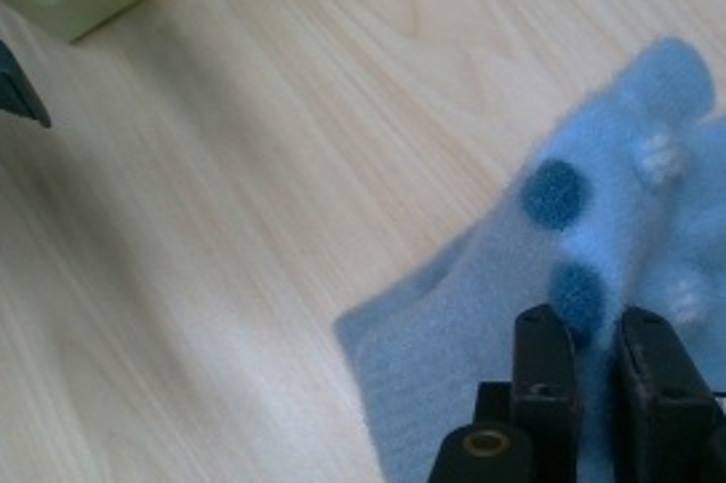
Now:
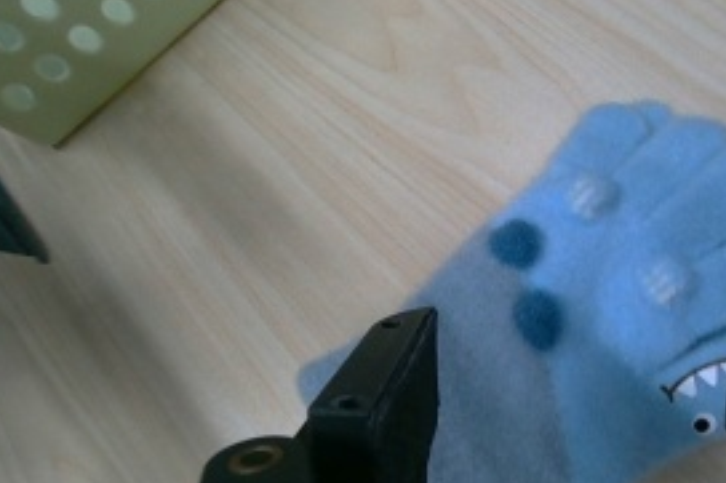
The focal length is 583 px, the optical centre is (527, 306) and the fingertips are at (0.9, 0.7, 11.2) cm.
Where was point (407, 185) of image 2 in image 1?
[413, 149]
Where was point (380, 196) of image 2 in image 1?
[388, 154]
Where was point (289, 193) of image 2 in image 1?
[304, 135]
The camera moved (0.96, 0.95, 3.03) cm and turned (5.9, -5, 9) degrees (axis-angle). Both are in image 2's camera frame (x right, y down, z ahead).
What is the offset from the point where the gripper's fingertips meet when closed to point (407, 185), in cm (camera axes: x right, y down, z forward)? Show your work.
In image 1: (413, 149)
Lens distortion: small
Corrected for the turn = (413, 149) rotated by (-5.9, 5, -9) degrees = (449, 228)
Shift in y = 228 - 185 = 43 px
Pixels from centre = 228 - 306 = -78 px
Depth = (focal length × move down - pixels from centre × move ahead) / shift = (583 × 0.95 - (-78) × 3.03) / 43 = (553.85 - (-236.34)) / 43 = 790.19 / 43 = 18.4 cm
Right of the camera = (x - centre x) × depth / focal length = (407 - 527) × 18.4 / 583 = -3.8 cm
Down from the camera = (y - centre y) × depth / focal length = (185 - 306) × 18.4 / 583 = -3.8 cm
From the fingertips = (right, down, depth) - fingertips = (-3.8, -3.8, 18.4) - (0.9, 0.7, 11.2) = (-4.7, -4.5, 7.2) cm
Between the fingers? no
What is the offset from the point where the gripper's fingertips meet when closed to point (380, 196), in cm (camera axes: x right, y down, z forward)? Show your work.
In image 1: (388, 154)
Lens distortion: small
Corrected for the turn = (388, 154) rotated by (-5.9, 5, -9) degrees = (426, 237)
Shift in x = 426 - 380 = 46 px
Pixels from centre = 426 - 527 = -101 px
Depth = (focal length × move right - pixels from centre × move ahead) / shift = (583 × 0.96 - (-101) × 3.03) / 46 = (559.68 - (-306.03)) / 46 = 865.71 / 46 = 18.8 cm
Right of the camera = (x - centre x) × depth / focal length = (380 - 527) × 18.8 / 583 = -4.7 cm
Down from the camera = (y - centre y) × depth / focal length = (196 - 306) × 18.8 / 583 = -3.5 cm
From the fingertips = (right, down, depth) - fingertips = (-4.7, -3.5, 18.8) - (0.9, 0.7, 11.2) = (-5.6, -4.2, 7.6) cm
Between the fingers? no
